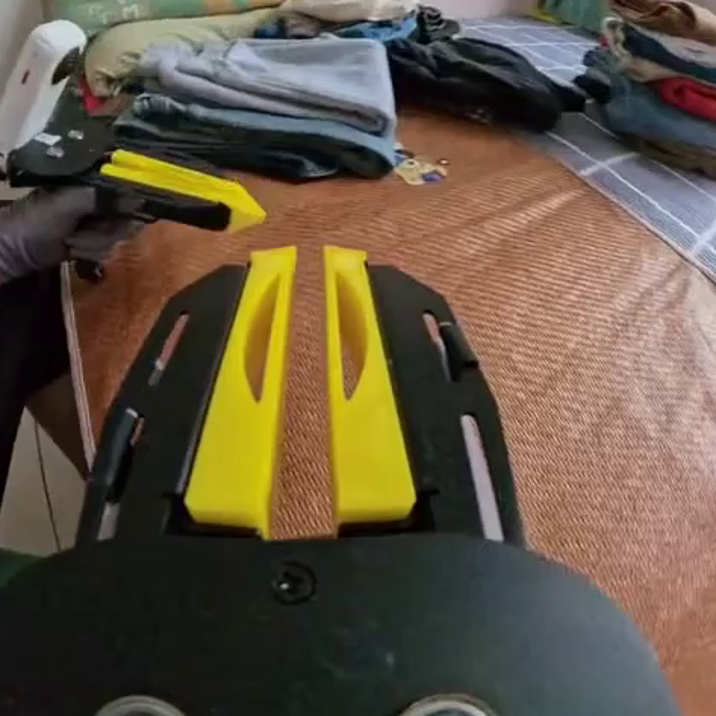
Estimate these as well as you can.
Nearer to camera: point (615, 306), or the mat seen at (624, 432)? the mat seen at (624, 432)
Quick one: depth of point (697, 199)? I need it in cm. 70.5 cm
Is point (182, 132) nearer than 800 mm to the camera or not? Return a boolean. true
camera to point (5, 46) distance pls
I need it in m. 0.765 m
